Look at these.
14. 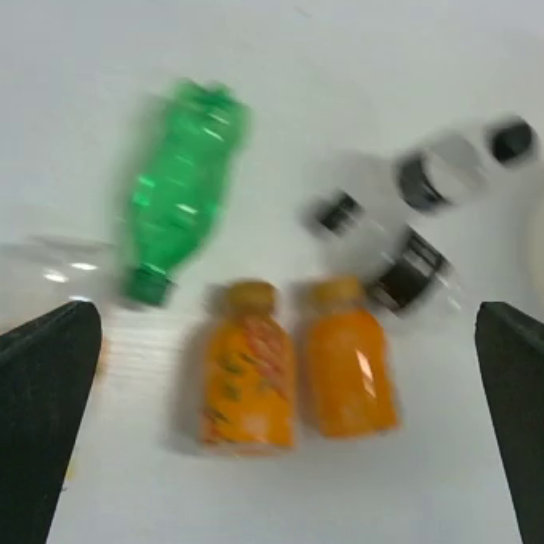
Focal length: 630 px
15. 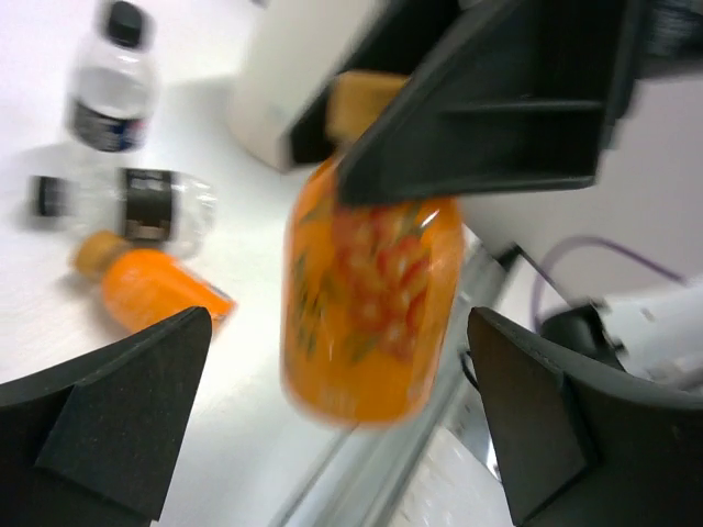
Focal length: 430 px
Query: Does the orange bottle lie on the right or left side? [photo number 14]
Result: right
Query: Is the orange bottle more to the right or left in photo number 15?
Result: left
